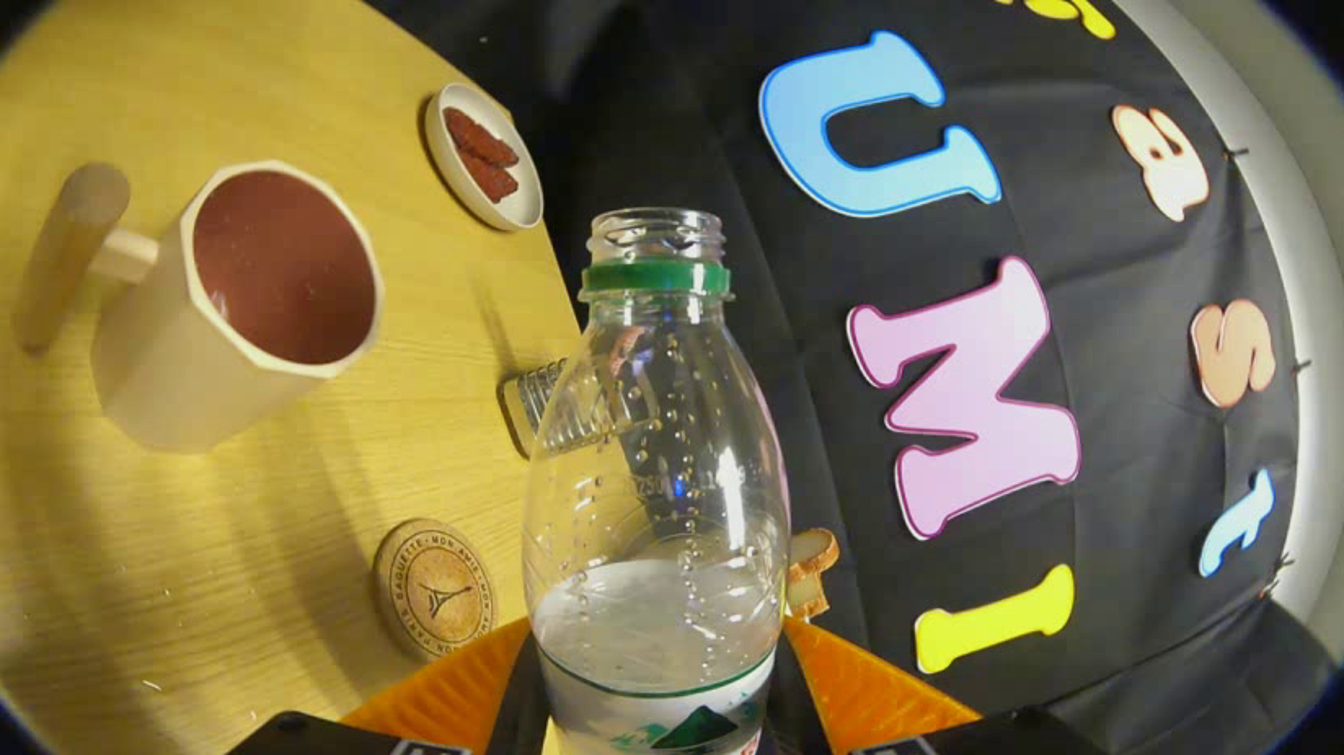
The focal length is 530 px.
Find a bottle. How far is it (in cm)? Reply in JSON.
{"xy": [653, 551], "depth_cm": 9.5}
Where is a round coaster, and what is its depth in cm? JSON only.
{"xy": [428, 571], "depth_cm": 24.4}
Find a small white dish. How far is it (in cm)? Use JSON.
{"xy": [508, 220], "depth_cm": 49.1}
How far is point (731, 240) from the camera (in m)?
0.650
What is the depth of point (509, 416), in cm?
39.5
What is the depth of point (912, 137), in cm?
59.1
